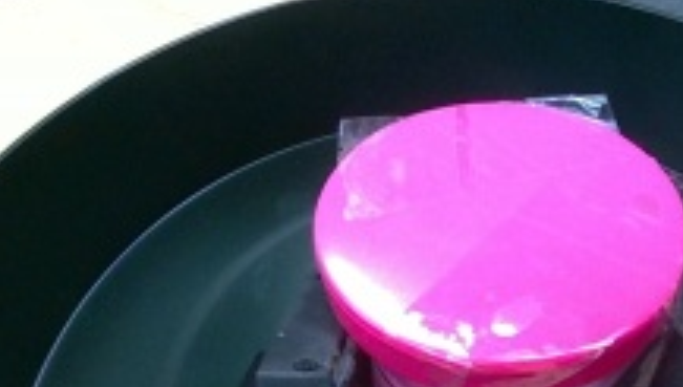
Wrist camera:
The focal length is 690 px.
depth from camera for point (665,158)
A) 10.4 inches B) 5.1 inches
A) 10.4 inches
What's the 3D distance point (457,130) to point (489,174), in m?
0.010 meters
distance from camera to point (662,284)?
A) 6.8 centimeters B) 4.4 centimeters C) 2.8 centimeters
A) 6.8 centimeters
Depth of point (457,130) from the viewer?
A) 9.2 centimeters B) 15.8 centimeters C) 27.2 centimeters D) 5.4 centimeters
A) 9.2 centimeters
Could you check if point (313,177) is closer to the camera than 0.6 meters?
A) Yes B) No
A) Yes
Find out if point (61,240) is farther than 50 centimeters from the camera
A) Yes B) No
B) No
